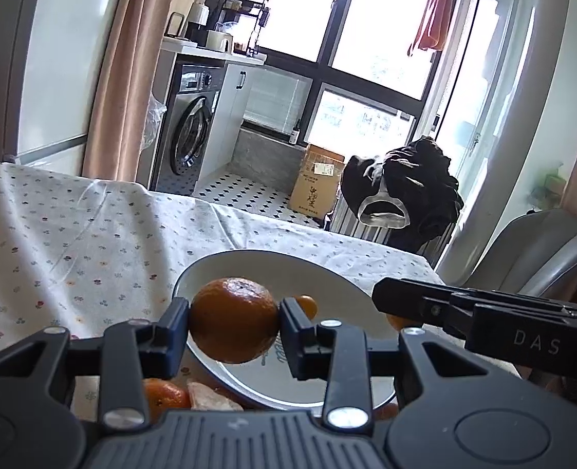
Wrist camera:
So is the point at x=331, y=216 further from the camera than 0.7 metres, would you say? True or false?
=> True
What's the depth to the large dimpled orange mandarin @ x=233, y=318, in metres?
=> 0.130 metres, roughly.
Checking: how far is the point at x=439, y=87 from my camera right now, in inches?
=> Approximately 93.9 inches.
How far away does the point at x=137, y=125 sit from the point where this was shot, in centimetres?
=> Close to 123.6 centimetres.
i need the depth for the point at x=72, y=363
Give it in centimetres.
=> About 8.1 centimetres from the camera.
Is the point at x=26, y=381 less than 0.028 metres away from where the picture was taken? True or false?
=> False
